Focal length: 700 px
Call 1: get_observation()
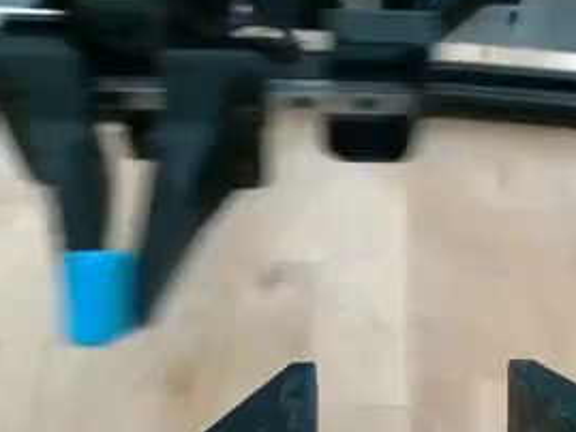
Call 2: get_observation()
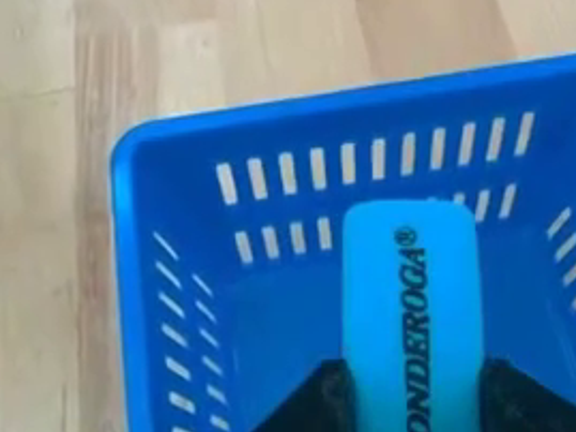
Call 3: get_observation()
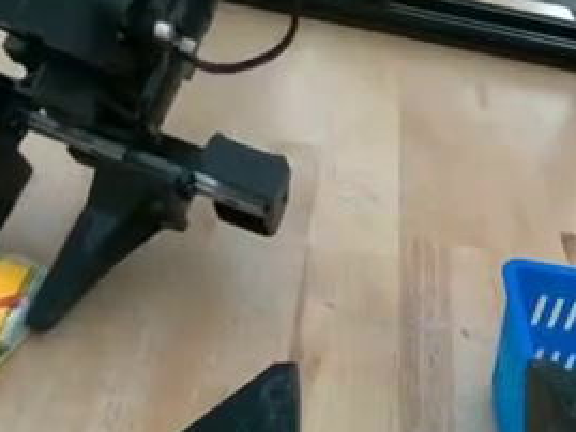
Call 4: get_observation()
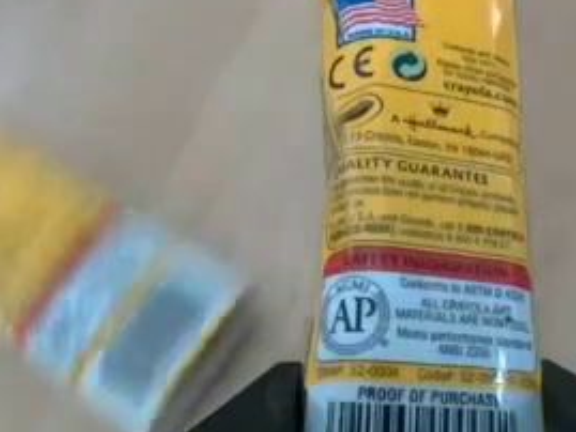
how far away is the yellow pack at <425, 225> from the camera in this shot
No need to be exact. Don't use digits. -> three inches
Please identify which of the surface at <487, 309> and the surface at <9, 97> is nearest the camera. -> the surface at <487, 309>
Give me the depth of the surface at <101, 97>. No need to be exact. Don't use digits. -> six inches
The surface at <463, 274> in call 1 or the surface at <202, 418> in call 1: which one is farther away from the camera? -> the surface at <463, 274> in call 1
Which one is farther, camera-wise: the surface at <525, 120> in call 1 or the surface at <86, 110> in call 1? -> the surface at <525, 120> in call 1
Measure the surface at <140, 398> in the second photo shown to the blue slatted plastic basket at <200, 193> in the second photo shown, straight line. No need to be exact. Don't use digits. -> two inches
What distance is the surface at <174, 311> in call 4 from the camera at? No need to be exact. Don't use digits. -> five inches
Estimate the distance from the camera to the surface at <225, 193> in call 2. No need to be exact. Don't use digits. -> six inches
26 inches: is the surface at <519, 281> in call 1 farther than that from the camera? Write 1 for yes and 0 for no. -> 0
